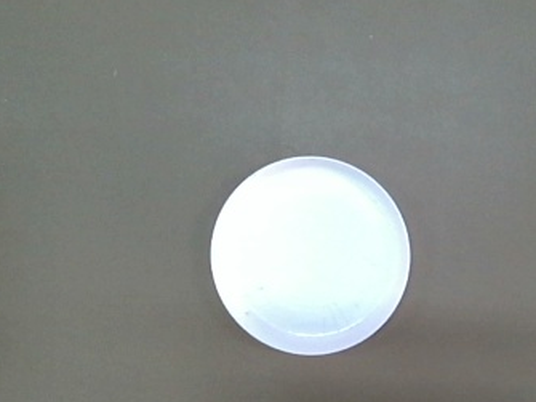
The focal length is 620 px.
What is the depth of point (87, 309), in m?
0.602
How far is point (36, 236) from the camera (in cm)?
59.5
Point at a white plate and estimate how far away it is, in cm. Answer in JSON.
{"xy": [311, 255], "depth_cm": 58.6}
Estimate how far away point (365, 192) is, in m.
0.571
